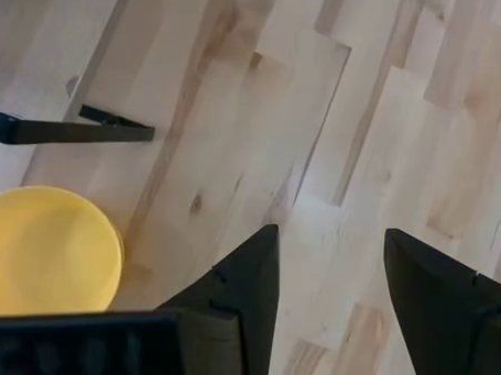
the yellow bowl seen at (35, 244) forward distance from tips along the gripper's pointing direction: 16 cm
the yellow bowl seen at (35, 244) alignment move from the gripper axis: 24 cm left, 10 cm down
